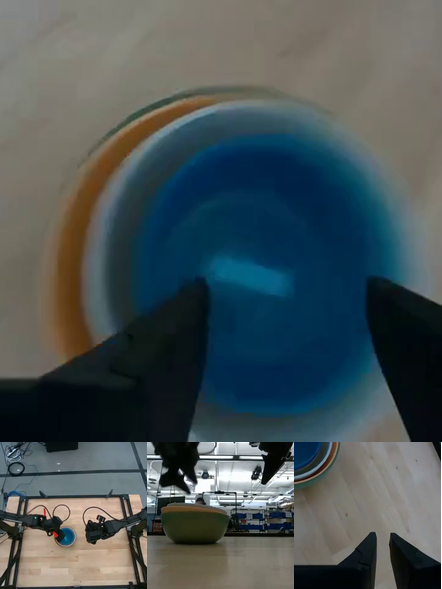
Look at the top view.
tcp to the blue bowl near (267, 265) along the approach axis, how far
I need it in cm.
8.8 centimeters.
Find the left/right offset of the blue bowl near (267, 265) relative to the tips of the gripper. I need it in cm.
Left by 0.5 centimeters.
